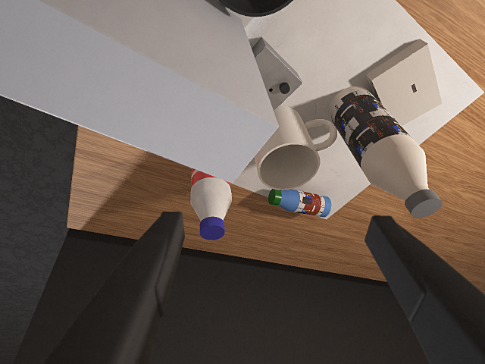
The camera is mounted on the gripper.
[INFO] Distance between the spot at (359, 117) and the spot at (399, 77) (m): 0.09 m
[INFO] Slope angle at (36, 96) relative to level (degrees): 0°
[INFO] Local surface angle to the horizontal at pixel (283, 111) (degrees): 90°
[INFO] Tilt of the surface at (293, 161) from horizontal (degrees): 90°
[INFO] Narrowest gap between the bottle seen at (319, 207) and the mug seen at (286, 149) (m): 0.08 m
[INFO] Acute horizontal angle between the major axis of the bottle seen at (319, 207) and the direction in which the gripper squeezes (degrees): 20°
